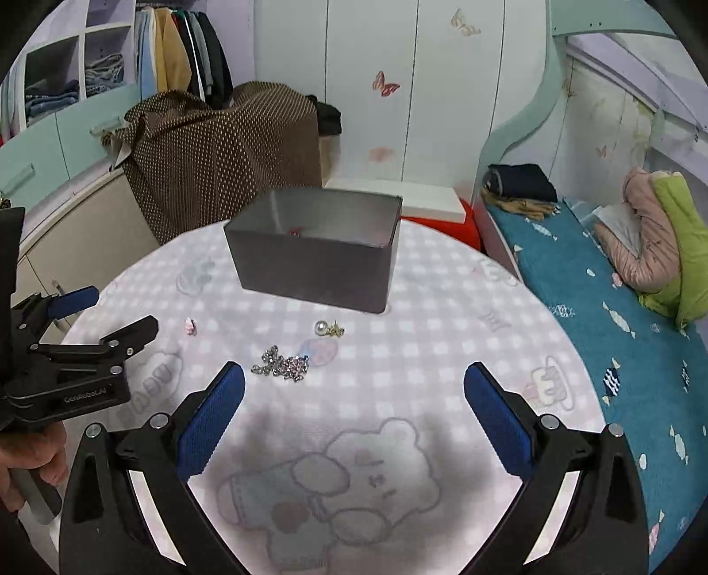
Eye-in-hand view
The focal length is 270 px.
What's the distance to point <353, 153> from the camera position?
Estimated at 123.7 cm.

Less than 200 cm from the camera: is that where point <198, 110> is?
yep

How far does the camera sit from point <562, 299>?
63.3 cm, roughly.

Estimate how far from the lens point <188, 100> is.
That's 71.7 cm.

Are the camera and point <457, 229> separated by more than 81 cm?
yep

